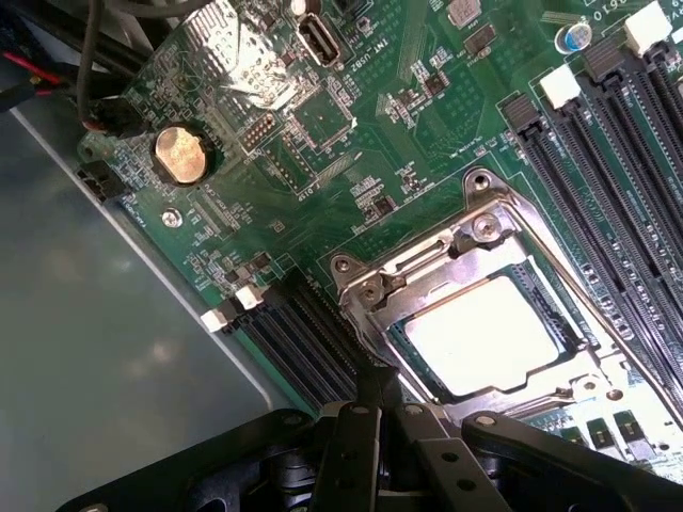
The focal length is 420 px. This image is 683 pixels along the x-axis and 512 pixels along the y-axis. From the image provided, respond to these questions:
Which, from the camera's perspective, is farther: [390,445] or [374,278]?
[374,278]

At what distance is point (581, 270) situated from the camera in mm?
133

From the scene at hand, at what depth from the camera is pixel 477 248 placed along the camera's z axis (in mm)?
133

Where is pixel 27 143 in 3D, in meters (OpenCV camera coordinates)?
(-0.114, -0.043, 0.151)

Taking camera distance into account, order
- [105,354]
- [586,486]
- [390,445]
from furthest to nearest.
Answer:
[105,354] → [390,445] → [586,486]

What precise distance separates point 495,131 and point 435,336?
0.234 feet

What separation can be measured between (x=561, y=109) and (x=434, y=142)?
0.119ft

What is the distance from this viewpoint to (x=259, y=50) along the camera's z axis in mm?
130

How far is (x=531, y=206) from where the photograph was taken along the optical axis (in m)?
0.129

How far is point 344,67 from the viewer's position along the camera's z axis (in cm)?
12.7

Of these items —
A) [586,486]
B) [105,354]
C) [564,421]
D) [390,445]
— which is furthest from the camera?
[564,421]

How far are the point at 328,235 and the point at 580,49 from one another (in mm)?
91

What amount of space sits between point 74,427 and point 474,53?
0.511 ft

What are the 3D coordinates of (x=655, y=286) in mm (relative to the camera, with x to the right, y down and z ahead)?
(98, 8, 129)

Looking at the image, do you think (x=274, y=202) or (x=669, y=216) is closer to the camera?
(x=669, y=216)

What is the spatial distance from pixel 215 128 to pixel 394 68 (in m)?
0.064

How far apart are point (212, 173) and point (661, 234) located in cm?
14.6

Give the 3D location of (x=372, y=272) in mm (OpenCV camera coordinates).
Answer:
(11, 4, 148)

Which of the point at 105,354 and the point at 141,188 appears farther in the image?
the point at 141,188

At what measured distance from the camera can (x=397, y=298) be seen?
0.484 ft

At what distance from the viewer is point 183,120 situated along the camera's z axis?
0.146 metres

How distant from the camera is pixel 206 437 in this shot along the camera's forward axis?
0.152 m

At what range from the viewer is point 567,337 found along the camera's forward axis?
141mm
